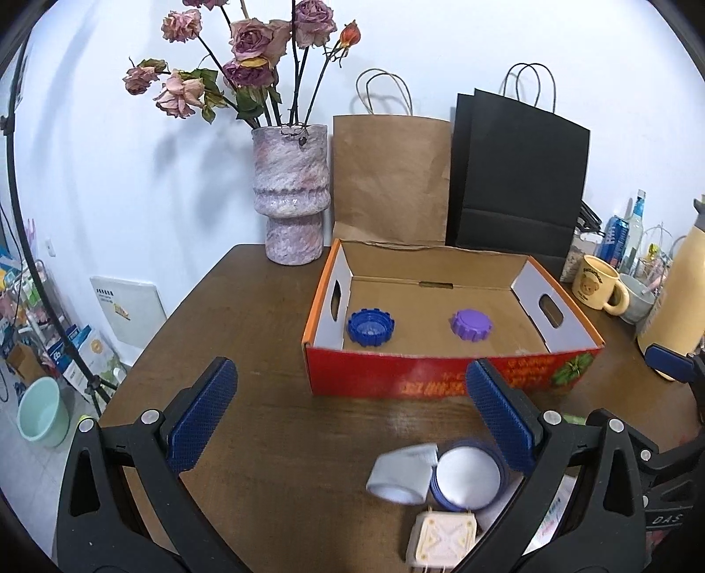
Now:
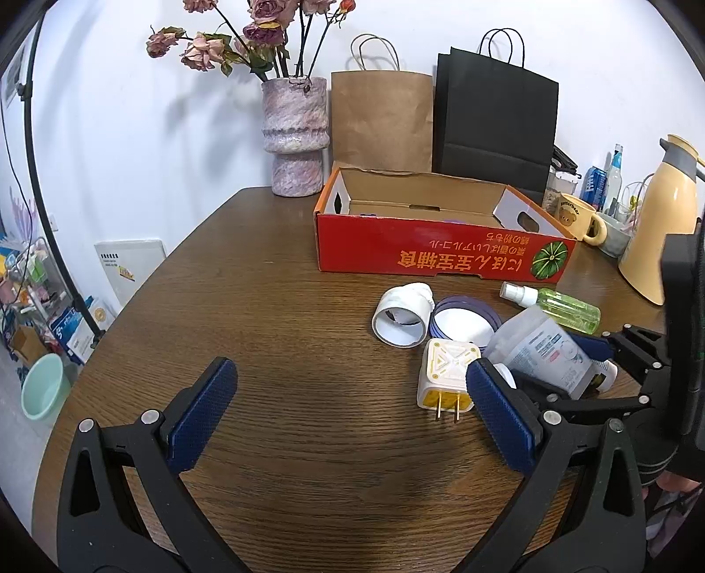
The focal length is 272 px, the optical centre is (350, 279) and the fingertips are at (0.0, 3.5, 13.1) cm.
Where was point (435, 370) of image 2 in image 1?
[425, 550]
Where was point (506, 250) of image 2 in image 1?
[527, 371]
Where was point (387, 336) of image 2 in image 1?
[381, 495]
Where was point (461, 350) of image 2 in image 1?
[456, 525]
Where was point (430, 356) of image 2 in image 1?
[422, 534]
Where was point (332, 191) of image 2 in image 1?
[328, 287]
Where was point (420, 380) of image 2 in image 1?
[408, 554]
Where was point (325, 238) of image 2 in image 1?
[315, 370]
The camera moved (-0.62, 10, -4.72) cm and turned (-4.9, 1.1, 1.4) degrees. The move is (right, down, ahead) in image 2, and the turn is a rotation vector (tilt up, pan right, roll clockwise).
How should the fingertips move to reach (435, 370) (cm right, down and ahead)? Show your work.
Match in image 1: (425, 550)
Lens distortion: too large to triangulate
Depth ~ 16.0 cm
Right of the camera ~ 5.4 cm
Down from the camera ~ 5.8 cm
Offset = (right, down, depth) - fingertips = (5.4, 5.8, 16.0) - (0.0, 3.5, 13.1) = (5.4, 2.3, 2.9) cm
Between the fingers? no
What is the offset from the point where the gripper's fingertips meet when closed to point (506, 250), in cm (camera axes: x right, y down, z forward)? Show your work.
Match in image 1: (527, 371)
Lens distortion: too large to triangulate
Depth ~ 27.0 cm
Right of the camera ~ 17.7 cm
Down from the camera ~ -3.3 cm
Offset = (right, down, depth) - fingertips = (17.7, -3.3, 27.0) - (0.0, 3.5, 13.1) = (17.7, -6.8, 13.9) cm
Between the fingers? no
